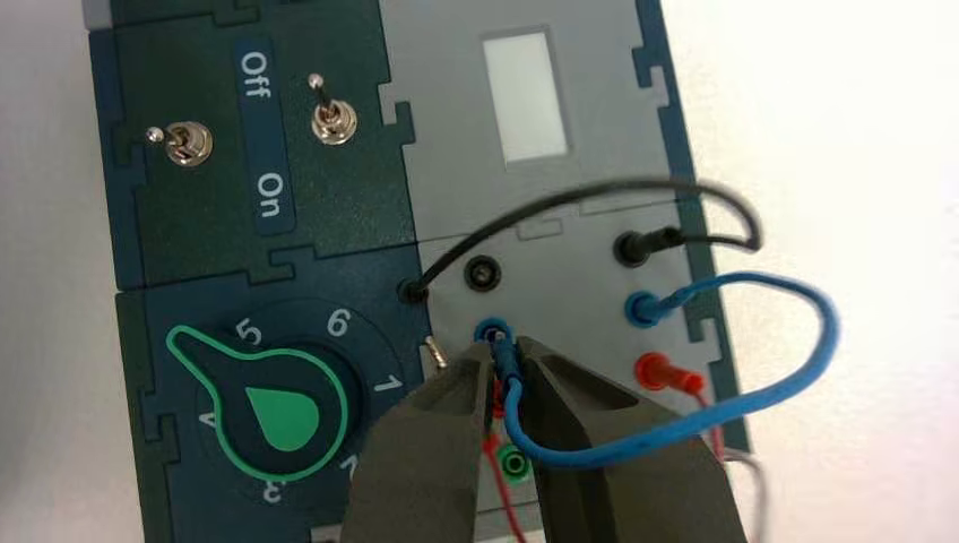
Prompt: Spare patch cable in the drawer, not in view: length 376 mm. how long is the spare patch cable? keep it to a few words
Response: 376 mm

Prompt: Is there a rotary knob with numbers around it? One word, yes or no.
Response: Yes

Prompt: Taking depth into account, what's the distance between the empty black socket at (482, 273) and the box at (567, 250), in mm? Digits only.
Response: 33

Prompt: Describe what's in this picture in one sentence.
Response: A dark gripper holds the end of a blue cable over a panel with toggle switches, a green-outlined rotary knob and colored sockets with cables plugged in.

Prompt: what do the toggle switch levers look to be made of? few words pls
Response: Shiny metal

